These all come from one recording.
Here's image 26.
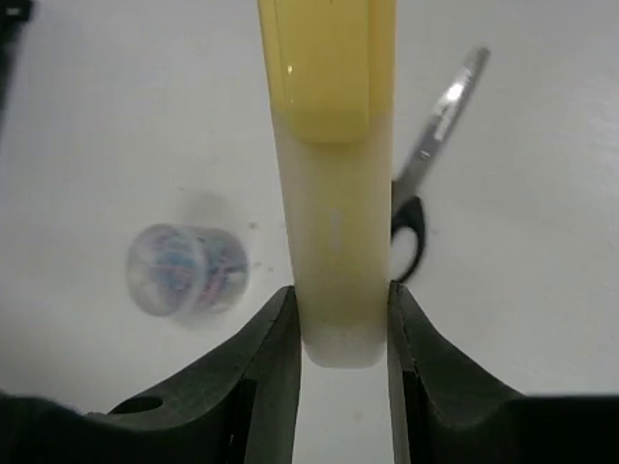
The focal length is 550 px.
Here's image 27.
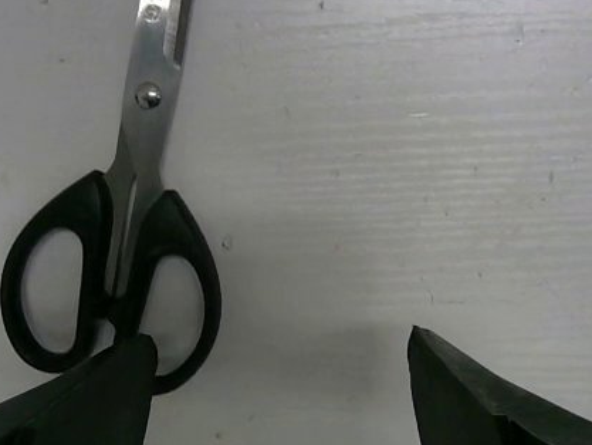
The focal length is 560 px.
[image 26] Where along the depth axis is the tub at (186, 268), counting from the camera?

35.7cm.

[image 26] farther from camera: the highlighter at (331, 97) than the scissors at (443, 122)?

No.

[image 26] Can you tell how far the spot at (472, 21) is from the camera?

31.8cm.

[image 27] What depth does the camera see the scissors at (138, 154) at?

16.1cm.

